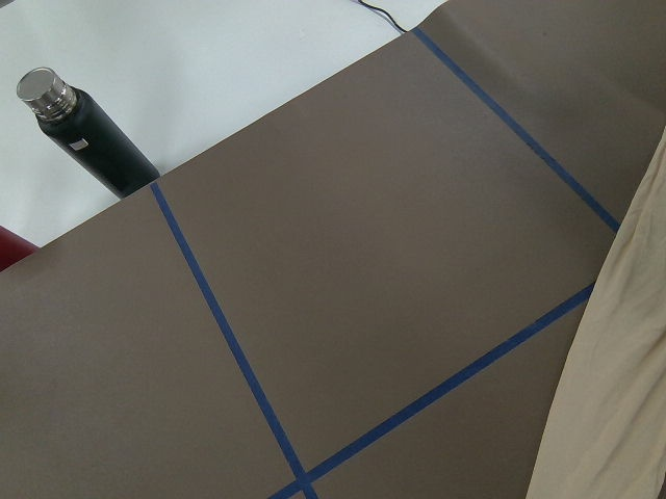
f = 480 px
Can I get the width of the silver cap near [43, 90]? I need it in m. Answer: 0.064 m
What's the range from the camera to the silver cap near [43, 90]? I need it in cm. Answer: 54.6 cm
